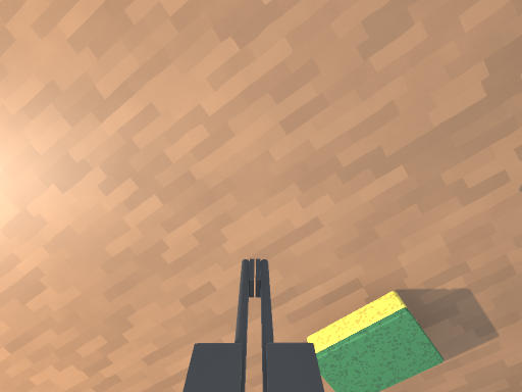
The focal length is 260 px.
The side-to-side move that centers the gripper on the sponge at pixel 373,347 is 3.6 inches to the right.
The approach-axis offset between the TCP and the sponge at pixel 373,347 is 1.5 inches.
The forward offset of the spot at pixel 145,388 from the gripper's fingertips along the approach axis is 2.8 inches.
